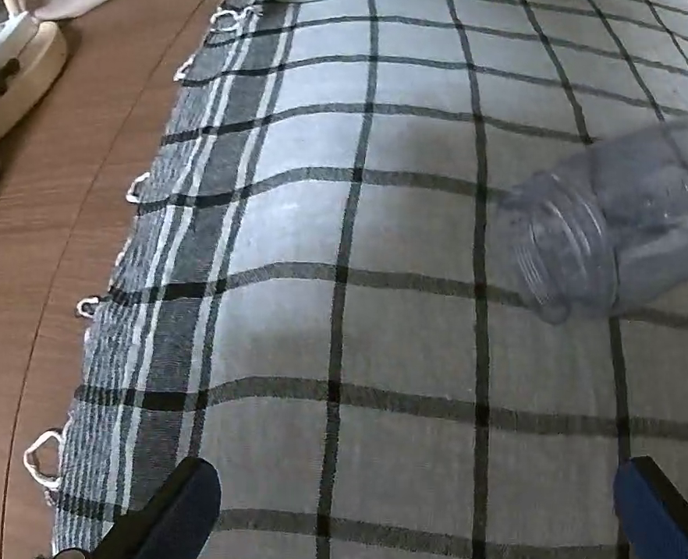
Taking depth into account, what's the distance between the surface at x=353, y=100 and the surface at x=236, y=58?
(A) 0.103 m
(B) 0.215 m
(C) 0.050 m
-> A
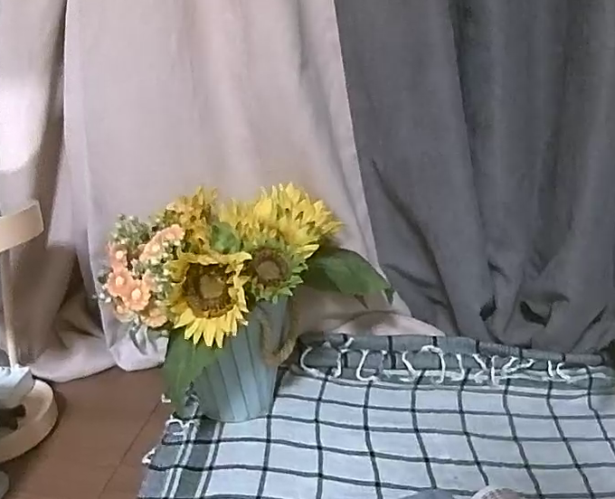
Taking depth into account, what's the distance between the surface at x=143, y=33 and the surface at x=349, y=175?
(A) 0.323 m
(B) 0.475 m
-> A
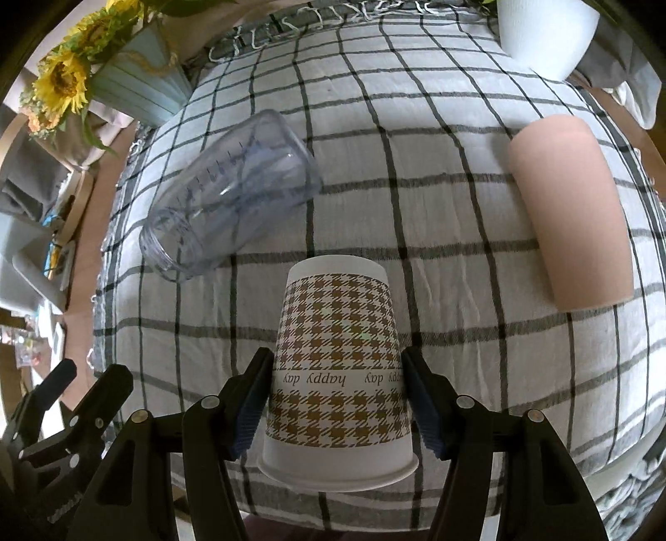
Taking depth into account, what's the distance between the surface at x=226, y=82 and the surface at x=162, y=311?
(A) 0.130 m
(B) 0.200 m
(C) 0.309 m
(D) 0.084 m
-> C
